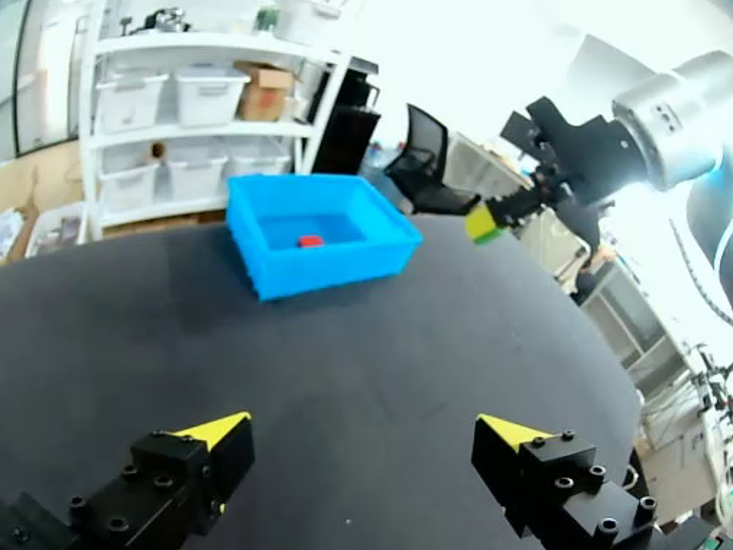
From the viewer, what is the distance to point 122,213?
108.3cm

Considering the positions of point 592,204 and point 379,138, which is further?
point 379,138

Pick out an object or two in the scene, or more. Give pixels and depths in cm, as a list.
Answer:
- box (321, 249): 32.1 cm
- green cube (483, 225): 25.1 cm

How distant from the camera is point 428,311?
425mm

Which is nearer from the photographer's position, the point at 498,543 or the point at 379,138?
the point at 498,543

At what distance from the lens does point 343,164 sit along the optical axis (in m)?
1.78

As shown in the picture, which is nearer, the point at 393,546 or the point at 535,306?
the point at 393,546

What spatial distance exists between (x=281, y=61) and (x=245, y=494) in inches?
74.95

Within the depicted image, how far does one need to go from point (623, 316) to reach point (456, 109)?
2424mm

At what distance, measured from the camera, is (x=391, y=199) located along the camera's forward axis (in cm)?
216.6

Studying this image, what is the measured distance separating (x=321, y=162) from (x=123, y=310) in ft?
5.34

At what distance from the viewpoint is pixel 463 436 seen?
291mm

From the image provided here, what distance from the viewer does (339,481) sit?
0.702 ft

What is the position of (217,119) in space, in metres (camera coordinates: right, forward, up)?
(-0.610, 1.048, 0.666)

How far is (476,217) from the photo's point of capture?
25.5 cm

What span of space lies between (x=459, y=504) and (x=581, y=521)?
10.30 inches

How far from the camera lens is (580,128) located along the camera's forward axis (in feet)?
0.62

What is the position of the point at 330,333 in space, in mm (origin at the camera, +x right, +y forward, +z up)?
(-40, 331, -64)
